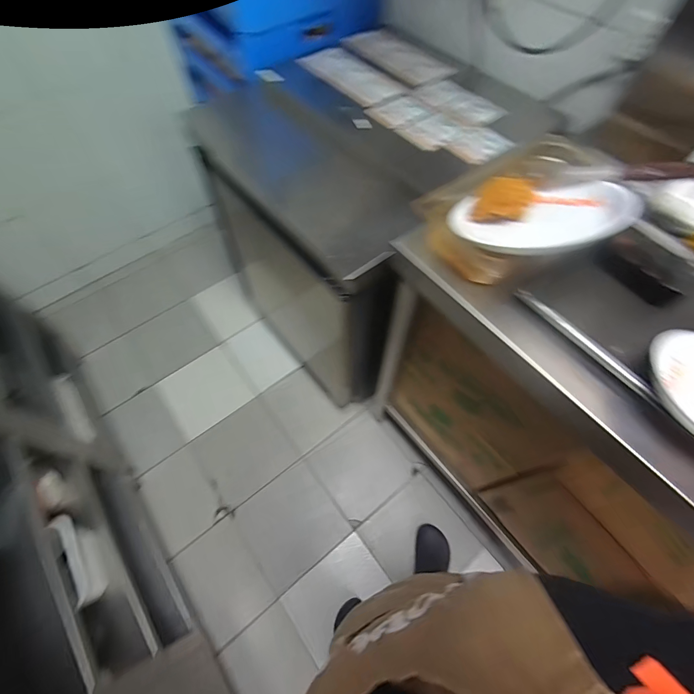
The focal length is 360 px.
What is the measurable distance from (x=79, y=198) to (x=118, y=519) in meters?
1.189

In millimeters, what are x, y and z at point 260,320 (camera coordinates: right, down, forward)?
(-366, -111, 1510)

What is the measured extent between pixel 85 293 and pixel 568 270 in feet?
5.586

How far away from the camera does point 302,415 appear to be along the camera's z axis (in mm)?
1364

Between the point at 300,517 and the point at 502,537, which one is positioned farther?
the point at 300,517

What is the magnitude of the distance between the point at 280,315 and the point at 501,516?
1083mm

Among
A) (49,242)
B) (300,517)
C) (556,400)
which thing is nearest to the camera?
(556,400)

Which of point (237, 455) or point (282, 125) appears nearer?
point (282, 125)

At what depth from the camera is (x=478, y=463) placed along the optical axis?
92.9 cm

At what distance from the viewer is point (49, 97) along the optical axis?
3.892ft

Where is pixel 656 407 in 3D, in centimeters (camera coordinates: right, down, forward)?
(37.8, 7.4, 43.4)

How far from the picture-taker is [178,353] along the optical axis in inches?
59.49

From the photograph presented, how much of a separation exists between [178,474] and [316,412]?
0.515m

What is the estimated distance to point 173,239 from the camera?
1.595m

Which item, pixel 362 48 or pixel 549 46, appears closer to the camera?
pixel 549 46

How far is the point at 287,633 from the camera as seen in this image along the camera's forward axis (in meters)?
1.043

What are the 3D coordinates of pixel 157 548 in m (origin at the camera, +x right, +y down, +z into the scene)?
(-0.538, 0.571, 1.010)

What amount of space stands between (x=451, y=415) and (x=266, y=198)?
0.695m

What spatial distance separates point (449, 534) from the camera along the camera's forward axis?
1159mm

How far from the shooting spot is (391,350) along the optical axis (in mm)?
902

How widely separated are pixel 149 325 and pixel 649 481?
157.1 cm

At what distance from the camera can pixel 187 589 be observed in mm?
1038

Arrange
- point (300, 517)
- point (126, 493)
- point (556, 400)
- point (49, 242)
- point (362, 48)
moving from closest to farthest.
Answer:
point (556, 400), point (362, 48), point (126, 493), point (300, 517), point (49, 242)
